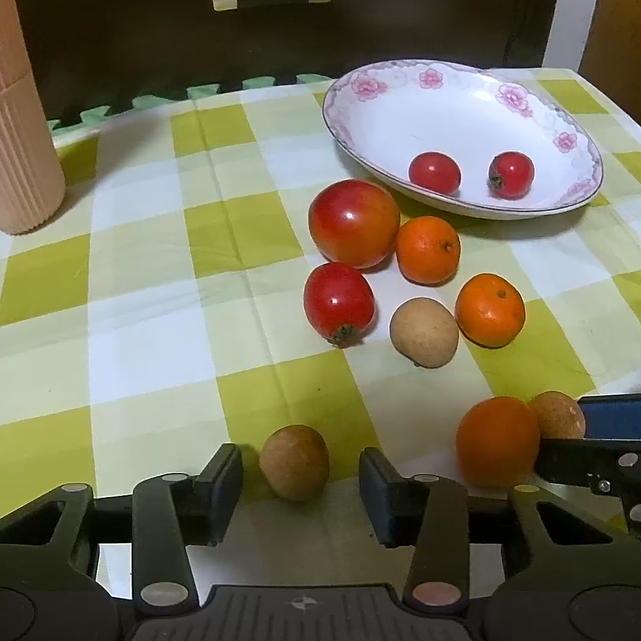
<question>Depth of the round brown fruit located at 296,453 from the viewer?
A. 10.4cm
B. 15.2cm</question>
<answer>B. 15.2cm</answer>
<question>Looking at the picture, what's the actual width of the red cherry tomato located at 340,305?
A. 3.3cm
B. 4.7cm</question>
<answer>A. 3.3cm</answer>
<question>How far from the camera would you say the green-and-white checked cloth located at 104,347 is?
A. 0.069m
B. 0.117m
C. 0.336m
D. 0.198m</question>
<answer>D. 0.198m</answer>
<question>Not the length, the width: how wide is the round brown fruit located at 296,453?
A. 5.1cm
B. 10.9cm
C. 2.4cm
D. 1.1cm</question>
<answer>C. 2.4cm</answer>
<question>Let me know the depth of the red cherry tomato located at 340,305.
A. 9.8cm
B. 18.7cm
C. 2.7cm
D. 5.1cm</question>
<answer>B. 18.7cm</answer>
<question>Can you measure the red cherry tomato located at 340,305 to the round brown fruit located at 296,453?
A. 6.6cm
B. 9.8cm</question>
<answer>A. 6.6cm</answer>
